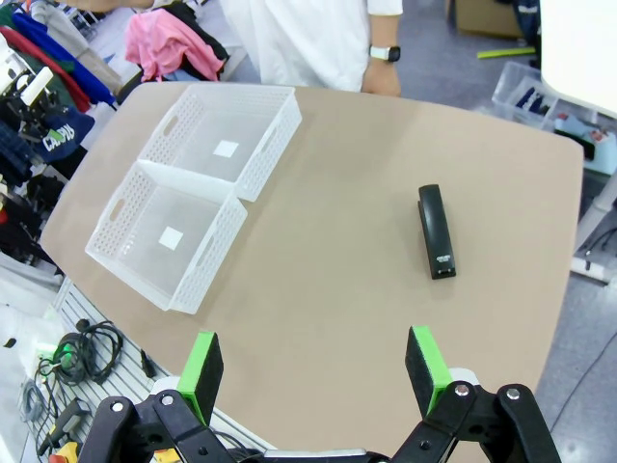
Prompt: What is the longest measurement of the stapler? (in centimeters)
Response: about 11.9 cm

Prompt: Along the viewing direction, how far away is the stapler? (in centimeters)
Response: about 42.1 cm

